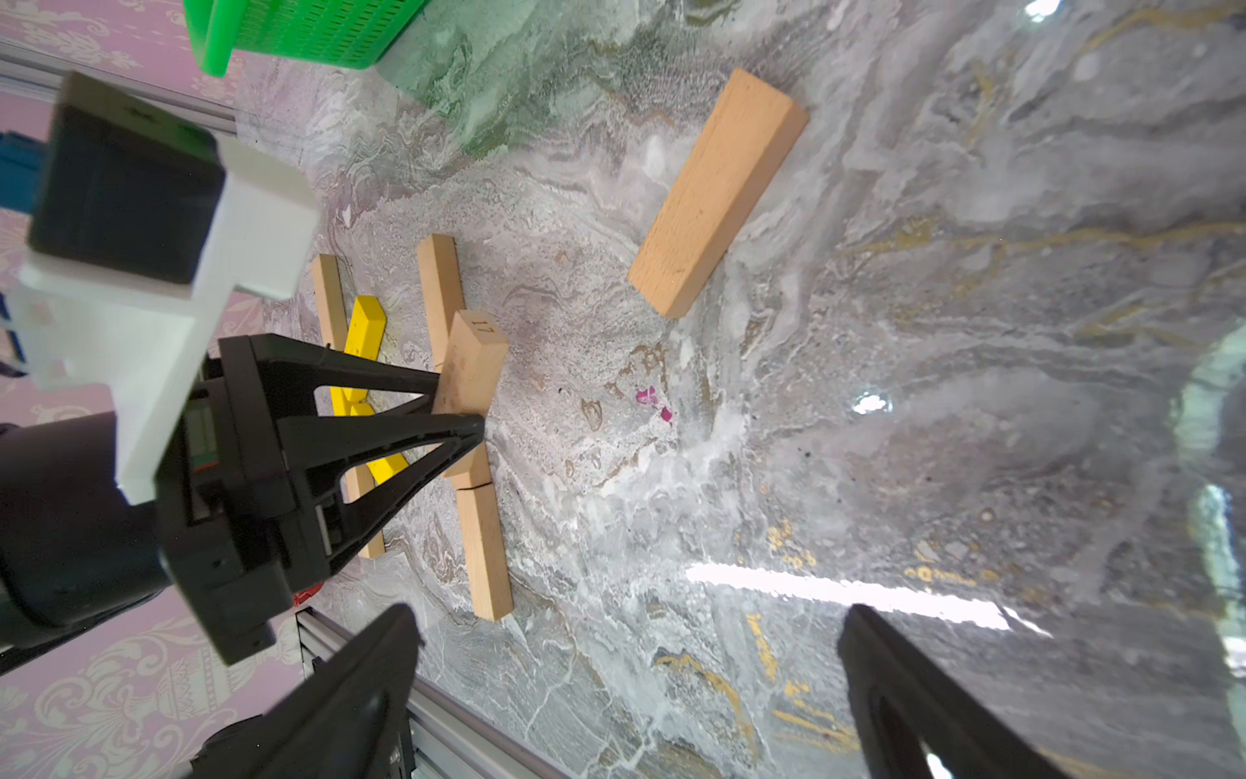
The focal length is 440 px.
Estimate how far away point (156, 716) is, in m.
0.566
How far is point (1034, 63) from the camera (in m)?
0.105
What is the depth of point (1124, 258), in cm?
9.8
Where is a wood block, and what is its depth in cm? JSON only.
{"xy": [755, 125], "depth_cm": 13.5}
